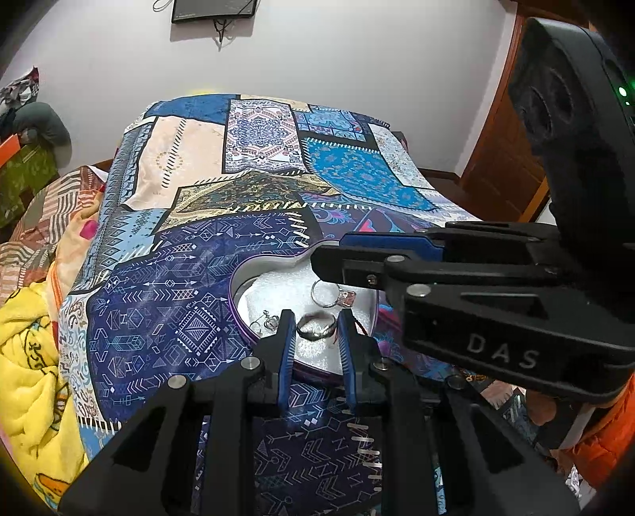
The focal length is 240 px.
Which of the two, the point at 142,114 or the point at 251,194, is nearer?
the point at 251,194

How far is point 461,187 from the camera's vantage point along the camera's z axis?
1.923 m

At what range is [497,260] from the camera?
9.6cm

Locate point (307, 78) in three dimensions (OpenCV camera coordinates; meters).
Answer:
(-0.061, -0.966, 1.073)

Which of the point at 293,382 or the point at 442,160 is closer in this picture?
the point at 293,382

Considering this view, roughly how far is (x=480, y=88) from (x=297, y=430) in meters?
2.334

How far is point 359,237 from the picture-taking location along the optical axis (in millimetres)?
137

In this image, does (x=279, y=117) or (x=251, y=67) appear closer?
(x=279, y=117)

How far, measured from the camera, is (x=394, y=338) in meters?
0.183

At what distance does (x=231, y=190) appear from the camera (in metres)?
0.316

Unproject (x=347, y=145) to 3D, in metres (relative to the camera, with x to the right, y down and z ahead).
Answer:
(0.073, -0.280, 0.569)

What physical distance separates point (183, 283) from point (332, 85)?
4.600 feet

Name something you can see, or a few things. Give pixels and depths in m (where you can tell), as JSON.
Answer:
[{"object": "orange sleeve", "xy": [603, 448]}, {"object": "pink stone", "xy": [345, 299], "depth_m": 0.162}, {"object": "silver band ring", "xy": [317, 330]}, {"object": "heart-shaped box", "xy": [238, 285], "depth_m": 0.151}]

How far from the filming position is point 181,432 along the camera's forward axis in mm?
46

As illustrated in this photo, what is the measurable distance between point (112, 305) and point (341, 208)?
0.241 metres

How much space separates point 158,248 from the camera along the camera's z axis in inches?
7.07

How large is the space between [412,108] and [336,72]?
0.630 meters

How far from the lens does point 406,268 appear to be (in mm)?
81
